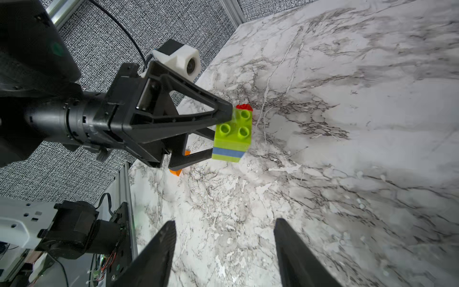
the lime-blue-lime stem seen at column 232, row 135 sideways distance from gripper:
0.007 meters right.
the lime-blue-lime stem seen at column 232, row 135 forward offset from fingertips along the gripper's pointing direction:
0.067 meters.
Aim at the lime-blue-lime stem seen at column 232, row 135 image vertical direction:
Up.
